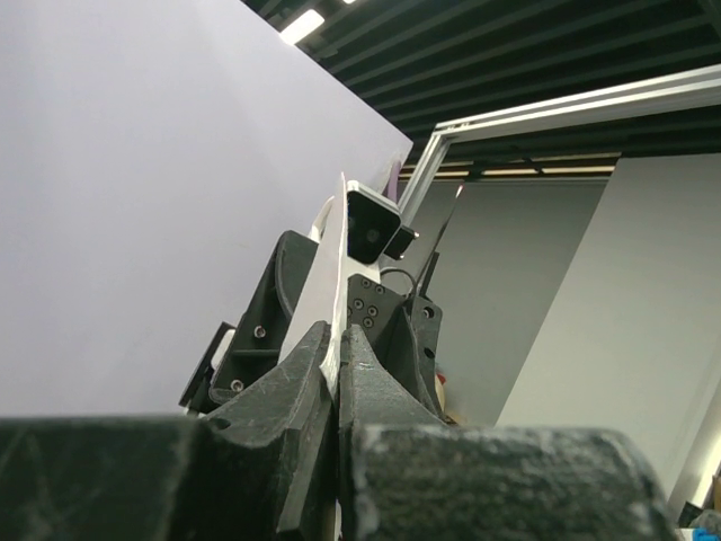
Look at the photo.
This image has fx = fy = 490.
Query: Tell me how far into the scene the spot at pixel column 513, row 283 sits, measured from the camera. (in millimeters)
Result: The spot at pixel column 513, row 283 sits about 3187 millimeters away.
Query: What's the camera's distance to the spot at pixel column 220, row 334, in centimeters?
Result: It's roughly 72.1 centimeters from the lens.
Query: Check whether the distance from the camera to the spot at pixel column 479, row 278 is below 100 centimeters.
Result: No
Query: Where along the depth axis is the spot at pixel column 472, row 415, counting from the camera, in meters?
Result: It's 2.982 meters away.
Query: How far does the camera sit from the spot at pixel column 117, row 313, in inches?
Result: It's about 30.8 inches away.
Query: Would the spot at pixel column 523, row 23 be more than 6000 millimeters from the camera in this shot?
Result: No
